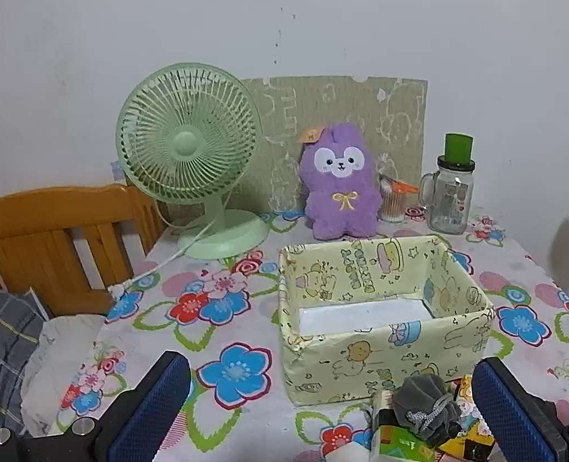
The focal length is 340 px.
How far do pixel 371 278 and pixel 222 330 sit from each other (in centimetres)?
19.7

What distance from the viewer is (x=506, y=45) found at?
0.539 m

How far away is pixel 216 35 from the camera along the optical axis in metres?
0.580

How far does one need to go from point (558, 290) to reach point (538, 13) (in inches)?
24.37

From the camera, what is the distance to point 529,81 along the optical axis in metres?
0.566

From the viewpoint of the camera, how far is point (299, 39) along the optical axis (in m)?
0.580

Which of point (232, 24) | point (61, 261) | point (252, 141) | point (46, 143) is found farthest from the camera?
point (61, 261)

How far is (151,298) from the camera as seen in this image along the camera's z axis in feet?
1.593

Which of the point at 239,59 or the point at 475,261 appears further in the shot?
the point at 239,59

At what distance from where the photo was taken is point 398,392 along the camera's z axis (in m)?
0.236

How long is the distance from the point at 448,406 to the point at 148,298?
432mm

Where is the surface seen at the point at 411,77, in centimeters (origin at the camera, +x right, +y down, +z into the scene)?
(24.3, -31.4, 59.8)

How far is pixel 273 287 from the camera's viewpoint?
1.612ft

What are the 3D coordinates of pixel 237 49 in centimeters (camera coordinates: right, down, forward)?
(-10.0, -35.3, 59.3)

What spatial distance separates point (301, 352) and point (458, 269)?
0.194 meters

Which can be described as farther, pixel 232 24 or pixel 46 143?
pixel 46 143

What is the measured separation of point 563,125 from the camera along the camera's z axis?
0.597m

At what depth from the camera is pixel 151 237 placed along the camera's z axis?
723 millimetres

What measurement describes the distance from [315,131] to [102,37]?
51.5 cm

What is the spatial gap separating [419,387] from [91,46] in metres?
0.828

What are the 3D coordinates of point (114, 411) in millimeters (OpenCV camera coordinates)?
(-47, 46, 73)

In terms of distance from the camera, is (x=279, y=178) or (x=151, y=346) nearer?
(x=151, y=346)

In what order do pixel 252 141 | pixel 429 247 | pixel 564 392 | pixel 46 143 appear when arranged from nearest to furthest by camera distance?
pixel 564 392, pixel 429 247, pixel 252 141, pixel 46 143
